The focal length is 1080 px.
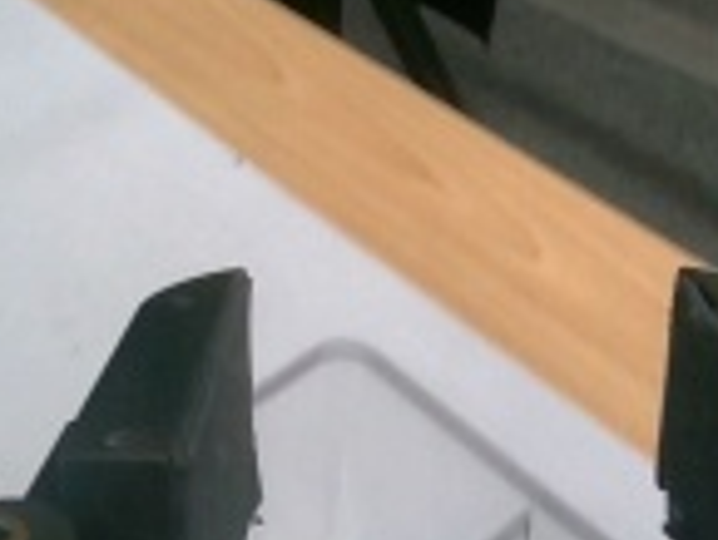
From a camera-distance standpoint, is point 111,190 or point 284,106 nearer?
point 111,190

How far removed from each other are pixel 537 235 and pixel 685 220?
3.384ft

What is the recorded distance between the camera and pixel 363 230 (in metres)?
0.382

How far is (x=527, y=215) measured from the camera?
0.391 m

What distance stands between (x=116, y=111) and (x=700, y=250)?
1.046 metres

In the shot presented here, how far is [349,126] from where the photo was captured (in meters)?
0.427

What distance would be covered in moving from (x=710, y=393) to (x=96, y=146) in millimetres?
321

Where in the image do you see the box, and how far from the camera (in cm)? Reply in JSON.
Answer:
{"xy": [408, 423], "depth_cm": 29.7}

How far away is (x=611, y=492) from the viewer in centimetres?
28.2

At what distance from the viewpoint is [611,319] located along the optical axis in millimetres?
353

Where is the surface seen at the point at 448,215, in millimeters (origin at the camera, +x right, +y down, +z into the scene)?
(32, -19, 389)

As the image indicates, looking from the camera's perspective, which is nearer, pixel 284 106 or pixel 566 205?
pixel 566 205

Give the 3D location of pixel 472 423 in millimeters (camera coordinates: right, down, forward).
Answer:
(32, 43, 298)

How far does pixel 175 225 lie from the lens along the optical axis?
1.162ft

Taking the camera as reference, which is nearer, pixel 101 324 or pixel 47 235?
pixel 101 324

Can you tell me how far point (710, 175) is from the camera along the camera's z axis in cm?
141.4

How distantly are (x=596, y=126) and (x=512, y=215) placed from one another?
1144 mm

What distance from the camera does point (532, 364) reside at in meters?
0.338
